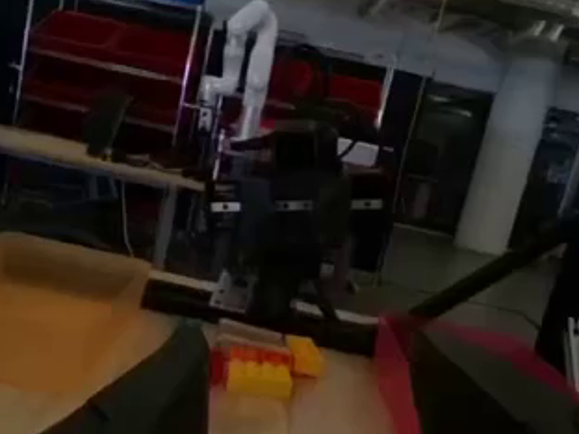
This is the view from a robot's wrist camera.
### How much farther than the spot at x=566, y=344 is the spot at x=97, y=134 from the camera, in inches? Just the number.
103.5

